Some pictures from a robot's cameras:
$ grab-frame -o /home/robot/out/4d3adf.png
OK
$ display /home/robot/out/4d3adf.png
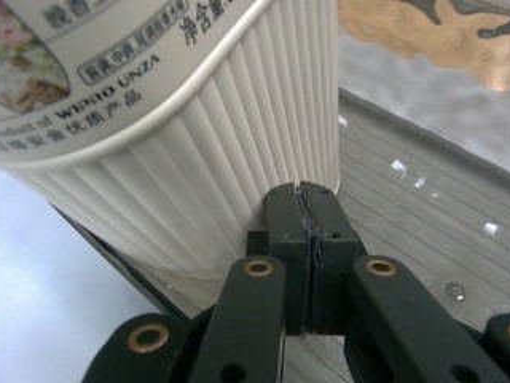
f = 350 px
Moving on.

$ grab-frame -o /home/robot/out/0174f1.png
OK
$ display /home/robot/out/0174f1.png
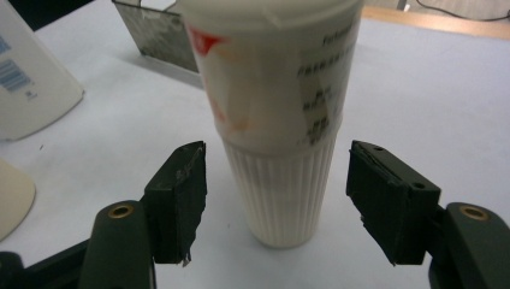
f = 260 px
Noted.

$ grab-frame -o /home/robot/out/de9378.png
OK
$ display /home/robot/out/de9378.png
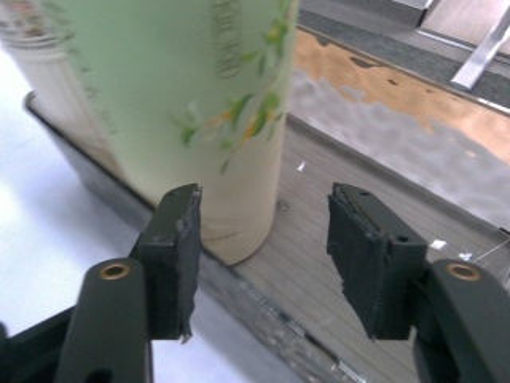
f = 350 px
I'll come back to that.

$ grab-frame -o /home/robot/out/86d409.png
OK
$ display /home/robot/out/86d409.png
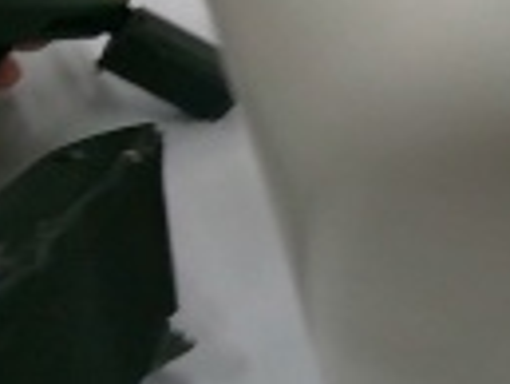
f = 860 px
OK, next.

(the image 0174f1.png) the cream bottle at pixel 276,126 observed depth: 104 mm.
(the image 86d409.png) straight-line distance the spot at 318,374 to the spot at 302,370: 4 mm.
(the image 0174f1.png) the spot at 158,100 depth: 307 mm.
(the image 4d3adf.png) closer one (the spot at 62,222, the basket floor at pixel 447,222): The basket floor at pixel 447,222.
